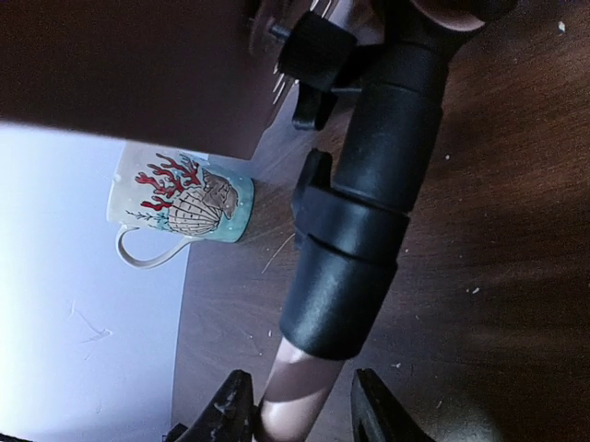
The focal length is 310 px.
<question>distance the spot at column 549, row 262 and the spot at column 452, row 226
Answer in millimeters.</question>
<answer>About 44 millimetres.</answer>
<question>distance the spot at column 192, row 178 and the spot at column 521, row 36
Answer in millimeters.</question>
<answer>About 273 millimetres.</answer>
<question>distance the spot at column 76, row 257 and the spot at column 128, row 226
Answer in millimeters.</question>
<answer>About 347 millimetres.</answer>
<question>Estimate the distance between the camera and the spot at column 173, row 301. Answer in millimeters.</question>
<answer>About 581 millimetres.</answer>
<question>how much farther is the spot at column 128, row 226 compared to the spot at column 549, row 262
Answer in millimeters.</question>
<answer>About 200 millimetres.</answer>
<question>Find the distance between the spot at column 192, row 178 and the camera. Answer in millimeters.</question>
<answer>About 281 millimetres.</answer>
